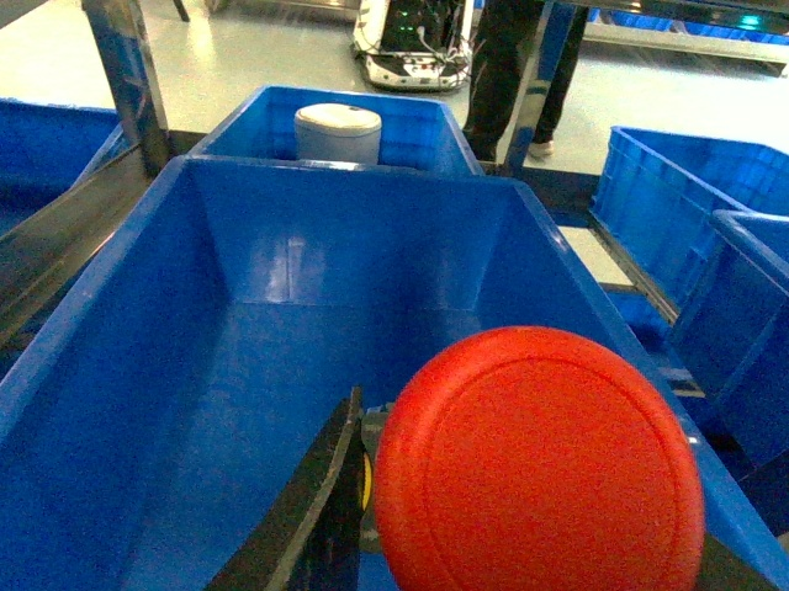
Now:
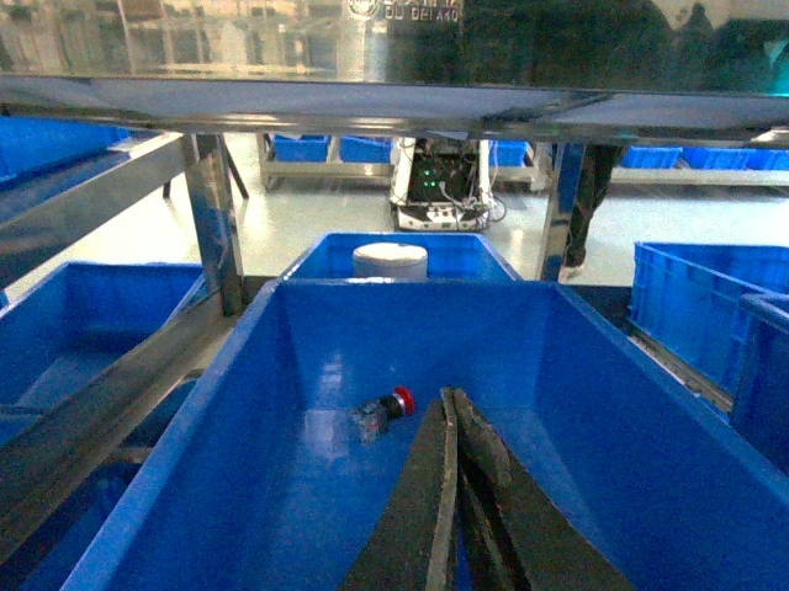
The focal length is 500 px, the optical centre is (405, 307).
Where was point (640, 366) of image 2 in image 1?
[590, 303]
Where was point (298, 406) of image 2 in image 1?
[220, 299]
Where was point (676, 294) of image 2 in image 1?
[644, 192]
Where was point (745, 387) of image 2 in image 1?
[693, 305]
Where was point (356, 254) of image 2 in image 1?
[299, 116]
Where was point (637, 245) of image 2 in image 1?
[614, 130]
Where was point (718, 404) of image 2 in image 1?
[661, 311]
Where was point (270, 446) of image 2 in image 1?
[180, 351]
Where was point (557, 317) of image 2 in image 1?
[512, 221]
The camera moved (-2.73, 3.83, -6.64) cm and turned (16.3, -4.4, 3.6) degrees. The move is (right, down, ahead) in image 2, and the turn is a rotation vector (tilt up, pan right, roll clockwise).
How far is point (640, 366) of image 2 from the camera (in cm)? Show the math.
Same point in image 1: (590, 303)
Lens distortion: small
With the camera's turn undone = (590, 303) rotated by (-16.3, 4.4, -3.6) degrees = (647, 437)
Shift in y = 437 - 366 = 71 px
Pixels from centre = 437 - 307 = 130 px
Depth = (focal length * move down - pixels from centre * move ahead) / shift = (500 * 3.83 - 130 * (-6.64)) / 71 = (1915 - (-863.2)) / 71 = 2778.2 / 71 = 39.1 cm
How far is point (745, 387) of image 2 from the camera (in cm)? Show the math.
Same point in image 1: (693, 305)
Lens distortion: small
With the camera's turn undone = (693, 305) rotated by (-16.3, 4.4, -3.6) degrees = (762, 433)
Shift in y = 433 - 387 = 46 px
Pixels from centre = 433 - 307 = 126 px
Depth = (focal length * move down - pixels from centre * move ahead) / shift = (500 * 3.83 - 126 * (-6.64)) / 46 = (1915 - (-836.64)) / 46 = 2751.64 / 46 = 59.8 cm
